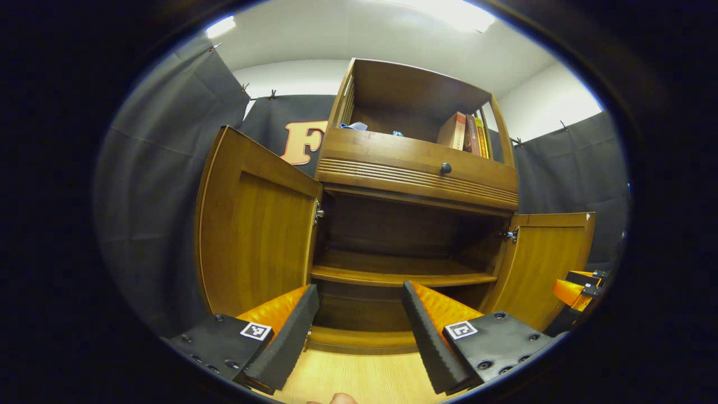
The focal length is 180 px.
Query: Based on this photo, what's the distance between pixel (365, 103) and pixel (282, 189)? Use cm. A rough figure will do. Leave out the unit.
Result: 78
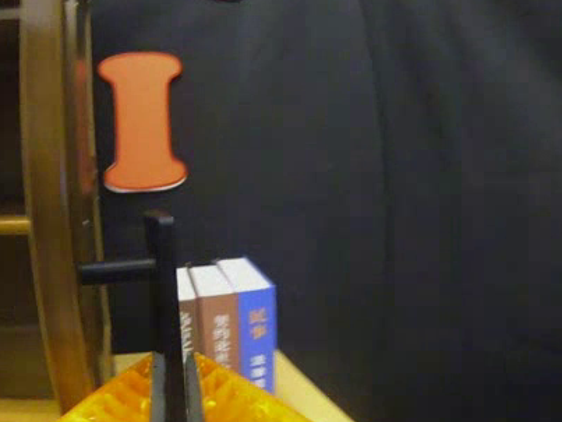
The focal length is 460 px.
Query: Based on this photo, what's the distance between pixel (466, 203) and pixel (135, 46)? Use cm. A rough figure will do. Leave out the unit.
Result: 80
